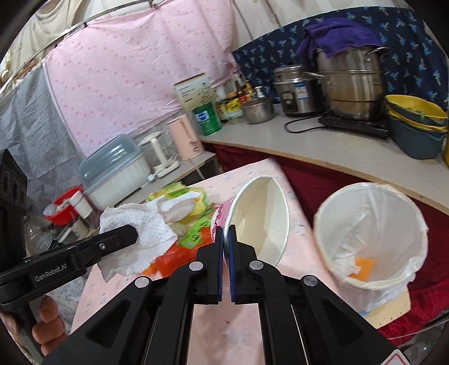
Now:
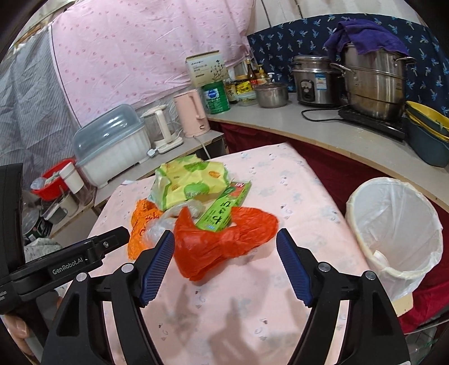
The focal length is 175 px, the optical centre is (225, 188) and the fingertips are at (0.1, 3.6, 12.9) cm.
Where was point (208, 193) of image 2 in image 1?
[190, 215]
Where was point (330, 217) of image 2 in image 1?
[295, 230]
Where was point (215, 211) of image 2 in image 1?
[195, 231]
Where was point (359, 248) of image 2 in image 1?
[321, 258]
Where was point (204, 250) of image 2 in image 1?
[178, 263]
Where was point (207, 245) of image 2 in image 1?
[180, 258]
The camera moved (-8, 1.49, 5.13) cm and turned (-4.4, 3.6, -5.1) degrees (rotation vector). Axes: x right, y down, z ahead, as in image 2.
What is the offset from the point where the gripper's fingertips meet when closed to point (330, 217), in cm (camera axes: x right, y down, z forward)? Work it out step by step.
In image 1: (295, 230)
Lens distortion: too large to triangulate
Depth ≈ 27.1 cm
Right of the camera ≈ 18.9 cm
Down from the camera ≈ 5.2 cm
Offset = (right, down, depth) - fingertips = (18.9, 5.2, 27.1) - (0.1, 3.6, 12.9) = (18.8, 1.6, 14.2) cm
Between the fingers? no
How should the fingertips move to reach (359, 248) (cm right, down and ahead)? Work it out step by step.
In image 1: (321, 258)
Lens distortion: too large to triangulate
Depth ≈ 20.4 cm
Right of the camera ≈ 21.4 cm
Down from the camera ≈ 9.4 cm
Offset = (right, down, depth) - fingertips = (21.4, 9.4, 20.4) - (0.1, 3.6, 12.9) = (21.3, 5.8, 7.5) cm
Between the fingers? no
